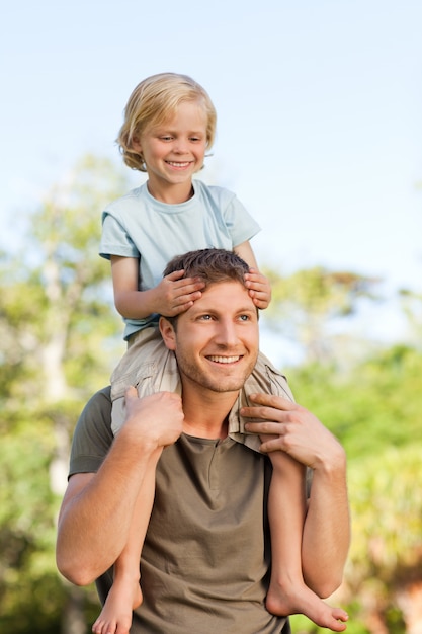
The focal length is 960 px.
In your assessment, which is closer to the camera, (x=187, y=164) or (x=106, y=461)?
(x=106, y=461)

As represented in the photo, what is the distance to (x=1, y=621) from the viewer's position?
19922 mm

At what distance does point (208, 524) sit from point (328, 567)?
40 centimetres

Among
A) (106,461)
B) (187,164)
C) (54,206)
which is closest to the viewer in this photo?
(106,461)

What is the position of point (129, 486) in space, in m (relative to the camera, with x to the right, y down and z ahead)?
(-0.22, 0.46, 2.62)

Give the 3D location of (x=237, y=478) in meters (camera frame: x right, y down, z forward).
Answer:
(0.08, 0.50, 2.98)

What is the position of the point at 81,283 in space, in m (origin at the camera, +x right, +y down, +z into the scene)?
(-2.58, -0.68, 19.22)

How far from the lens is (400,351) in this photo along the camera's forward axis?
19719mm

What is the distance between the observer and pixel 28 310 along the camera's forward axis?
19.0m

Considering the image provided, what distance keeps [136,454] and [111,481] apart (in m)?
0.10

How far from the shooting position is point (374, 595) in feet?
38.7

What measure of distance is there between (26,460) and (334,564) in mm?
15426

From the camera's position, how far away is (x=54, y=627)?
20359 mm

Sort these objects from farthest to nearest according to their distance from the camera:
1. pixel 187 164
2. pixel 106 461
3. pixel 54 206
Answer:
pixel 54 206, pixel 187 164, pixel 106 461

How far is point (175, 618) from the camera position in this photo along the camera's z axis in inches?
110

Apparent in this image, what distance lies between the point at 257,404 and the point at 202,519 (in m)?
0.39

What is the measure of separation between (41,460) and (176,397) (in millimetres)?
15808

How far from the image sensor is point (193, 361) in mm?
2803

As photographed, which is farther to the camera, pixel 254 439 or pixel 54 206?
pixel 54 206

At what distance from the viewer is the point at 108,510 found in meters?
2.61

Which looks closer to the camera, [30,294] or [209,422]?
[209,422]

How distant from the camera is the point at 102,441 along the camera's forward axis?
2.92 m

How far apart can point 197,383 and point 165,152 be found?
753 millimetres
